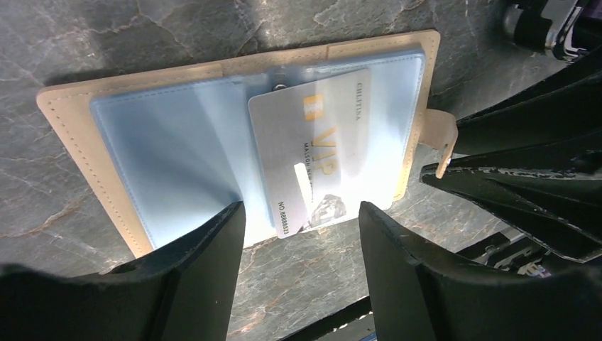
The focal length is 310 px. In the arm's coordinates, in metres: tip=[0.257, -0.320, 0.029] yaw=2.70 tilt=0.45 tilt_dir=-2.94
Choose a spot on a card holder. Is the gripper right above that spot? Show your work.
Card holder: at (176, 131)
Spot straight below the gripper: (292, 193)
Gap right in the picture ≈ -0.046 m
Gap up in the picture ≈ 0.044 m
Picture right, in the arm's axes = (cos(yaw), sin(yaw)) = (cos(2.70), sin(2.70)) = (-0.904, 0.427)
Picture up, in the arm's axes = (-sin(yaw), cos(yaw)) = (-0.427, -0.904)
Move = gap right × picture right + gap up × picture up = -0.046 × (-0.904, 0.427) + 0.044 × (-0.427, -0.904) = (0.023, -0.059) m
Goal = tip + move = (0.257, -0.320) + (0.023, -0.059) = (0.280, -0.379) m
Distance to move = √(0.023² + (-0.059)²) = 0.063 m
Lined up (within 0.02 m)? 0.063 ≥ 0.02, so no
